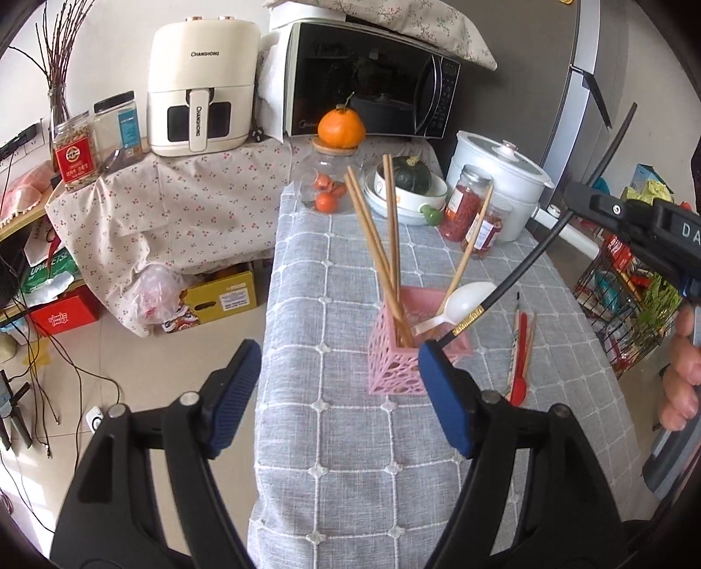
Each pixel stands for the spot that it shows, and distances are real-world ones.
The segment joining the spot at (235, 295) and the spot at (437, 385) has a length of 60.7 cm.
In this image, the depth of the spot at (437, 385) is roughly 8.8 cm.
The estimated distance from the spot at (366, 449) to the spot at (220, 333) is 51.7 cm.
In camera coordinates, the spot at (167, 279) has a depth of 45.1 cm.
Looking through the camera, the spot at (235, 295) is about 62.3 cm away.
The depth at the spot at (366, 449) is 21.7 cm.
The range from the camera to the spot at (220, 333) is 62.0 cm.
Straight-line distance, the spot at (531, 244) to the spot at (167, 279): 80.9 cm.
